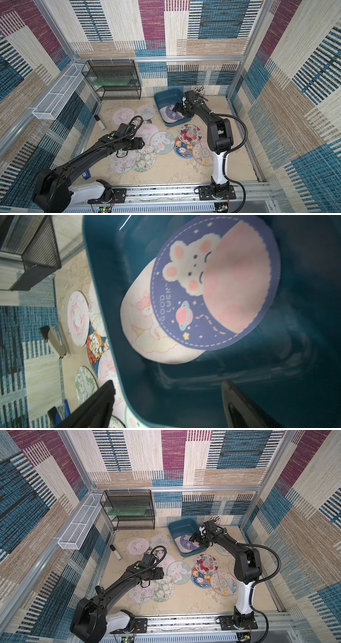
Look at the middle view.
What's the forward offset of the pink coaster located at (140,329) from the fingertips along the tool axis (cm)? ~13.1 cm
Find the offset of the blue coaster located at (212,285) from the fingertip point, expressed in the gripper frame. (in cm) 5.7 cm to the right; 5.6 cm up; 10.0 cm forward
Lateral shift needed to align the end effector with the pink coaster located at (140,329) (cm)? 5.4 cm to the left
